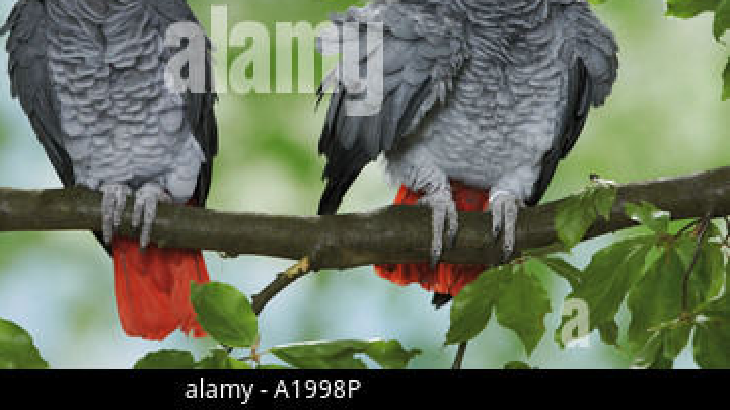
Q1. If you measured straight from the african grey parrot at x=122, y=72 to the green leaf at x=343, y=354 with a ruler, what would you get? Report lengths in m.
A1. Roughly 0.315 m.

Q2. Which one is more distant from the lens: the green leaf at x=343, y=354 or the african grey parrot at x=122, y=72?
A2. The african grey parrot.

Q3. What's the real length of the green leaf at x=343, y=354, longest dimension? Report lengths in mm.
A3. Roughly 78 mm.

